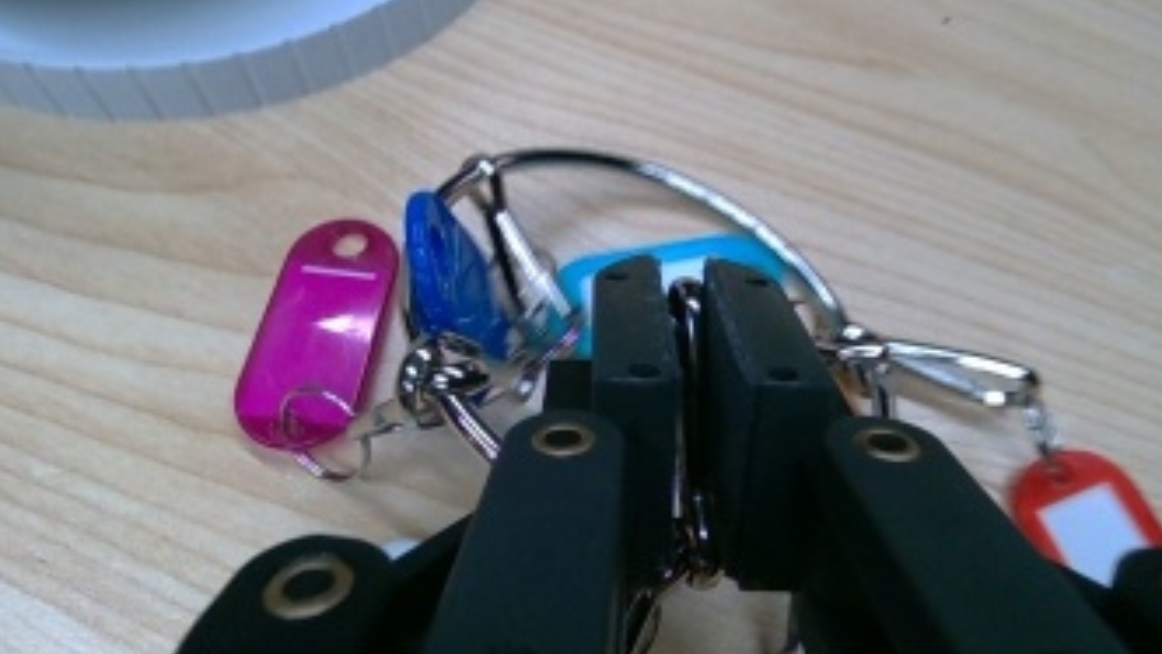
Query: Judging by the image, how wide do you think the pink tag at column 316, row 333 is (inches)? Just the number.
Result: 1
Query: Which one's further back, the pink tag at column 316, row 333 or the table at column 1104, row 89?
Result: table
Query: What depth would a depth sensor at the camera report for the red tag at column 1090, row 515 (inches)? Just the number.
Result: 5
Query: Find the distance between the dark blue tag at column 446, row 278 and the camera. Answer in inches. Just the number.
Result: 5
